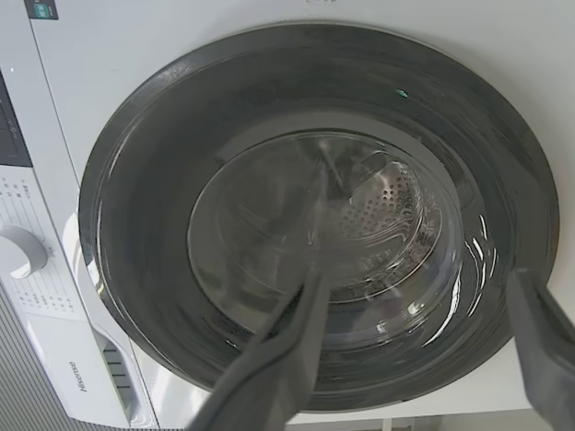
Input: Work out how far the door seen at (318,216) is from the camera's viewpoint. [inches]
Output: The camera sees the door seen at (318,216) at a depth of 20.6 inches.
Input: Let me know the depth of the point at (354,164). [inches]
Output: From the viewpoint of this photo, the point at (354,164) is 19.0 inches away.
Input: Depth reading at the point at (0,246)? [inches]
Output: The point at (0,246) lies at roughly 20.2 inches from the camera.
